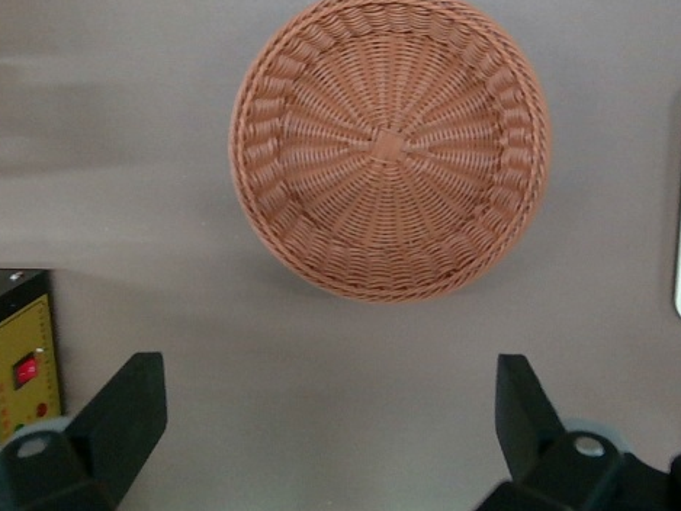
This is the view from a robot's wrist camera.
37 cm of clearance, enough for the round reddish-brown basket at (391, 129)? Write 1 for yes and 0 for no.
1
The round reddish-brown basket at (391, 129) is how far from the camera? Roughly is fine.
0.55 m
